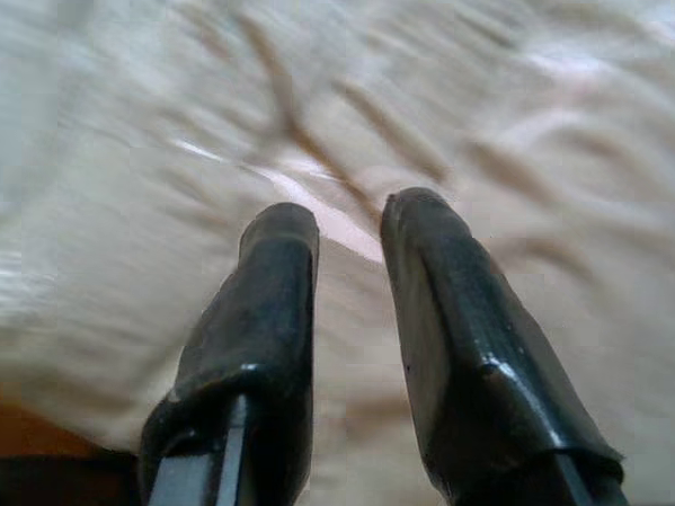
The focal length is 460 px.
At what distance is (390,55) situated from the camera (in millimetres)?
295

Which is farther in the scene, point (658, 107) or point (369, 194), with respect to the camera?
point (369, 194)

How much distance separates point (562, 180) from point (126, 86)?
269 millimetres

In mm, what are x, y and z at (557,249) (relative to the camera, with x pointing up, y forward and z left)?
(1, 159, -78)

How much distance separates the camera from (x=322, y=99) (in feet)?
0.953

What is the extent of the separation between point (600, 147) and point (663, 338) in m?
0.072

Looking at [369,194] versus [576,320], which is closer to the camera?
[576,320]

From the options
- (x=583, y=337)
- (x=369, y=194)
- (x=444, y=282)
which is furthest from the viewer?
(x=369, y=194)

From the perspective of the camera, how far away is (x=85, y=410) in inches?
11.61

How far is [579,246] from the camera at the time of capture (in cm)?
15.8

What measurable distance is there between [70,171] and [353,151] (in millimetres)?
178

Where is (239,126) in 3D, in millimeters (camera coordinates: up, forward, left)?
(81, 291, 63)

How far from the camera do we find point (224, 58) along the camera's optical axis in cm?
29.8

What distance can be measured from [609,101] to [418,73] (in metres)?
0.141

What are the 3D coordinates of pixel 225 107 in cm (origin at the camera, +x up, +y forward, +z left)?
(9.4, 29.3, 7.2)

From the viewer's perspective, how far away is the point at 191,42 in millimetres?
300

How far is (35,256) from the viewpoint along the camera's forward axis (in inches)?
10.96

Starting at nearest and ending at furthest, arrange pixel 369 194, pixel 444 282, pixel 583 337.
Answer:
pixel 444 282
pixel 583 337
pixel 369 194

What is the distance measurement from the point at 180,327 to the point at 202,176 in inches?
3.70

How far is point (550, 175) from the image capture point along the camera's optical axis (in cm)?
16.7

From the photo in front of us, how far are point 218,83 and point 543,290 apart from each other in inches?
9.40

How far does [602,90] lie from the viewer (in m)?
0.176

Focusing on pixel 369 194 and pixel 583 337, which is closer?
pixel 583 337
